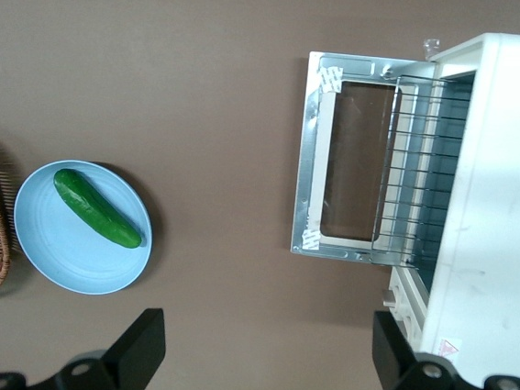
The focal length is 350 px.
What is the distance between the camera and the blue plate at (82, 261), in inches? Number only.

23.2

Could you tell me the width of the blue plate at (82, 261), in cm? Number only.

22.8

